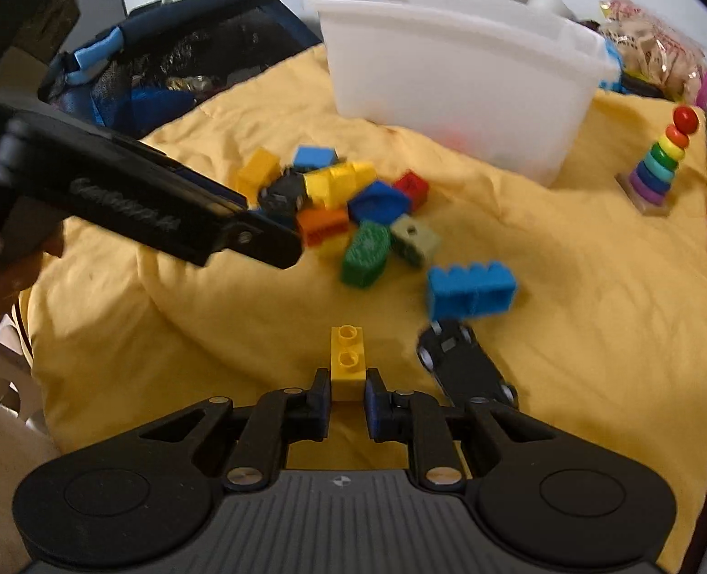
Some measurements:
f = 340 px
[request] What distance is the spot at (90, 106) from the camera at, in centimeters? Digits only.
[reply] 31.2
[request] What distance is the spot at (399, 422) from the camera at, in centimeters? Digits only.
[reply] 9.0
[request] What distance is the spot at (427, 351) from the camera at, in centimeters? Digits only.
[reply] 15.6
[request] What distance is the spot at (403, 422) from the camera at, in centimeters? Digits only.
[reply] 8.9
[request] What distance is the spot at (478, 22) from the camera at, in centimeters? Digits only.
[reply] 15.7
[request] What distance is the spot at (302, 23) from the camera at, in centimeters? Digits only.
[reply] 73.5
